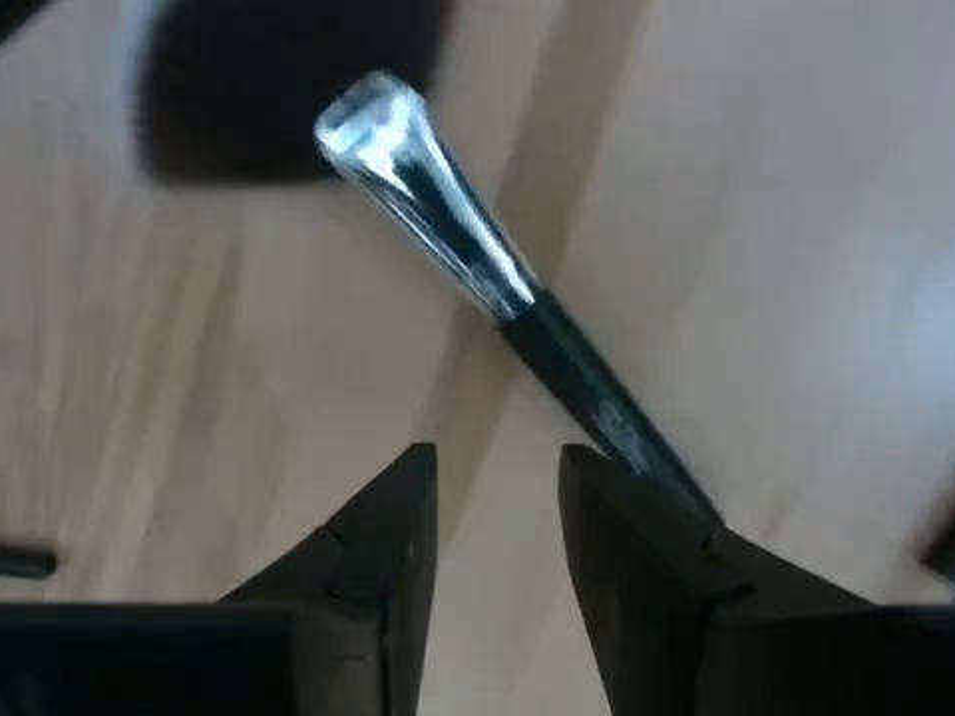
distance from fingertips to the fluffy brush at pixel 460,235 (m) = 0.043
